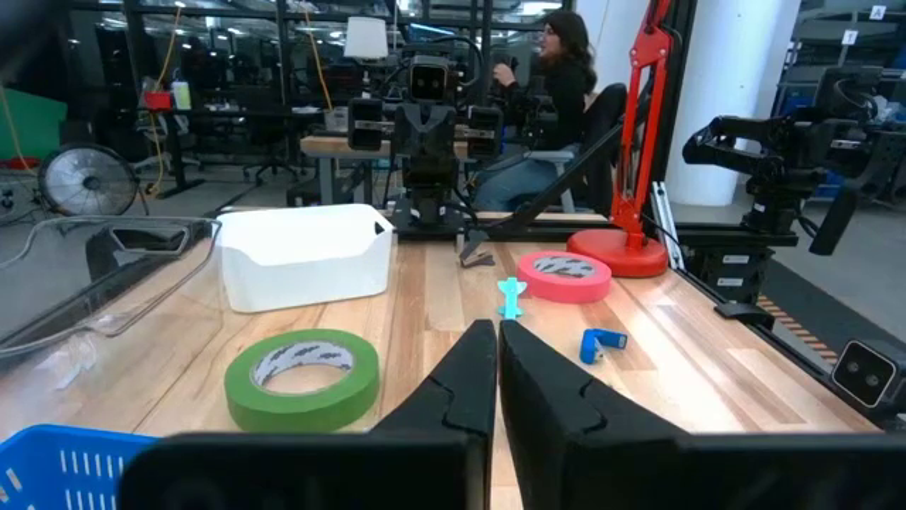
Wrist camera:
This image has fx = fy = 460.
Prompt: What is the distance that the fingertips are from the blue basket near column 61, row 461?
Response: Around 0.280 m.

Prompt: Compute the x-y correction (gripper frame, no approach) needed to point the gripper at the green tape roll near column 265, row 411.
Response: Left by 0.144 m, then down by 0.153 m.

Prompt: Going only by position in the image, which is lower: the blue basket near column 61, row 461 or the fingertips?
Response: The blue basket near column 61, row 461.

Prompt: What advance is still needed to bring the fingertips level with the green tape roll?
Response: Around 0.167 m.

